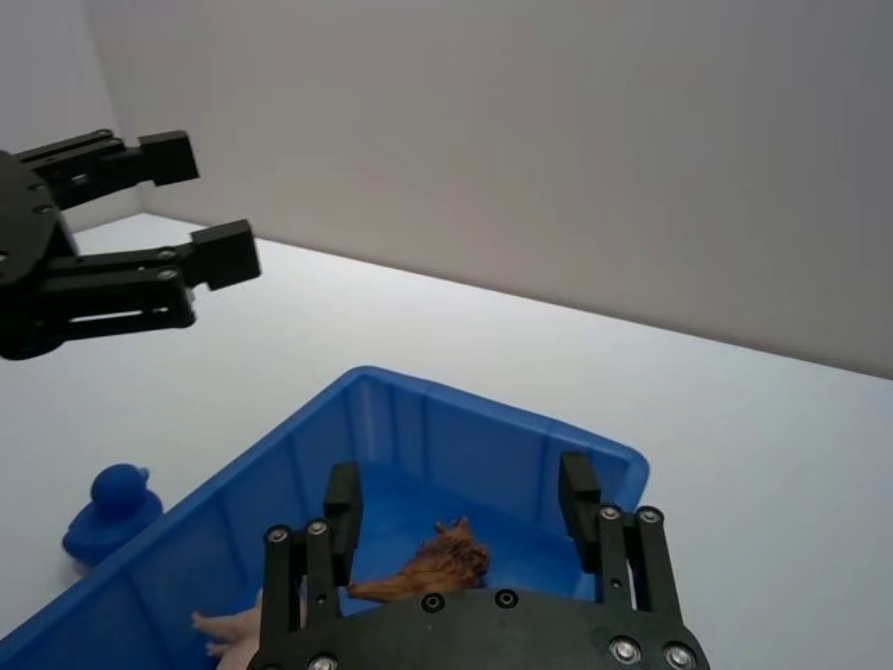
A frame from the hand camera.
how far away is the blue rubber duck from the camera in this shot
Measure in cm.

29.7 centimeters

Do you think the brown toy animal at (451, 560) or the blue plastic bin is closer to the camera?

the brown toy animal

